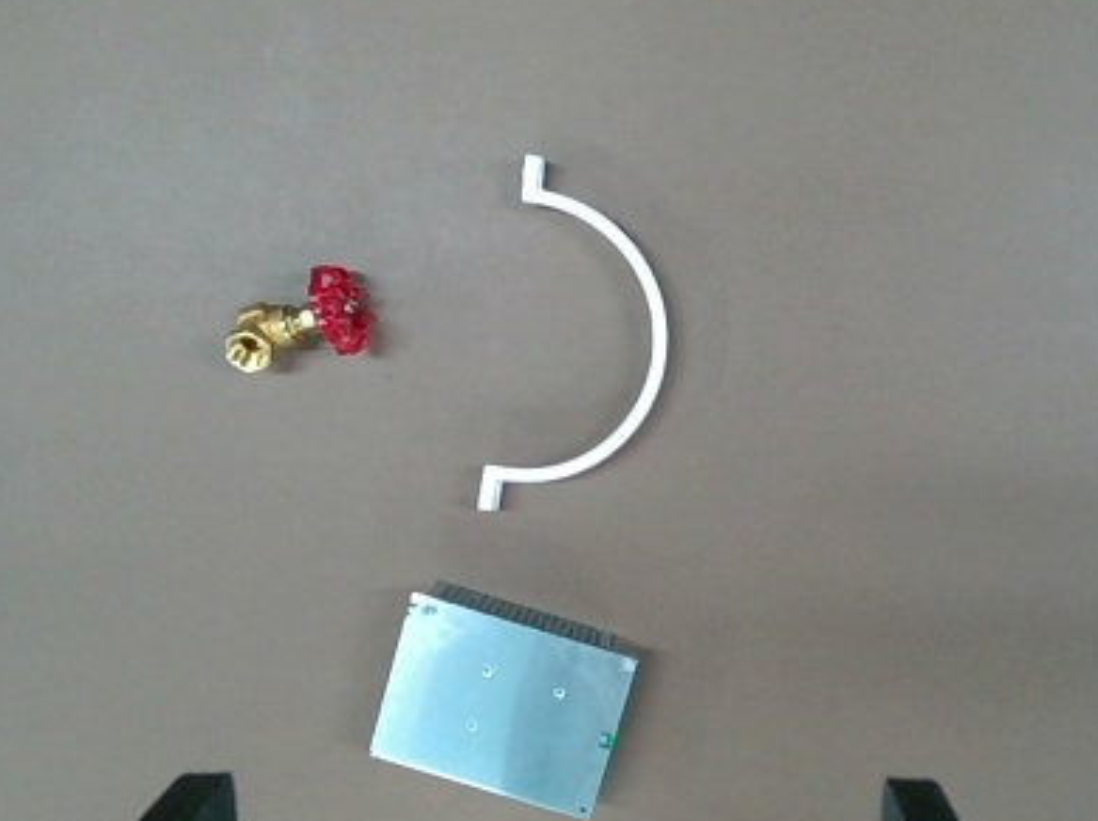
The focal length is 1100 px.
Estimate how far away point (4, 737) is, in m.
0.658
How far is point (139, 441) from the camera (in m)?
0.640
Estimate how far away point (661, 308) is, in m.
0.606
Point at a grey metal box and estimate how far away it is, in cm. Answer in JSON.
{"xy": [509, 695], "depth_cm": 60.6}
